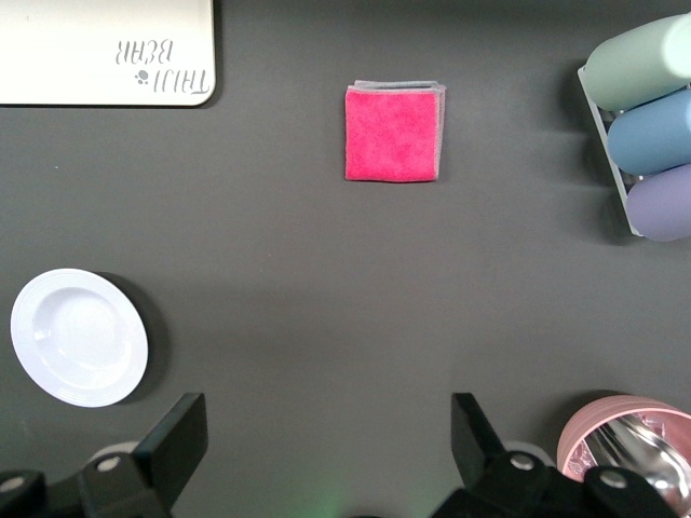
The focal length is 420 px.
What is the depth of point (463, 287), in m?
0.57
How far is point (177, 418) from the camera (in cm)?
13.1
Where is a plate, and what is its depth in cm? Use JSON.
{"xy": [76, 326], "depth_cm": 65.1}
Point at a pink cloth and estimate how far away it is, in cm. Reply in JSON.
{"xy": [394, 119], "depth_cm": 52.4}
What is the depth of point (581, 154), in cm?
52.0
